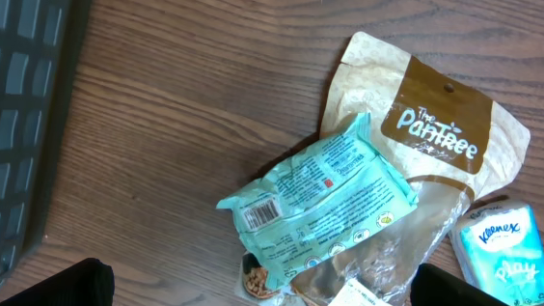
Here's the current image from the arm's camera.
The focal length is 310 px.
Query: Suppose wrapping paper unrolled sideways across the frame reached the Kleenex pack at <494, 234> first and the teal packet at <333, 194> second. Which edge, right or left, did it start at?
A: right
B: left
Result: A
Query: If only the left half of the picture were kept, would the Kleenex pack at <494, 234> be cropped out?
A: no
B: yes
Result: B
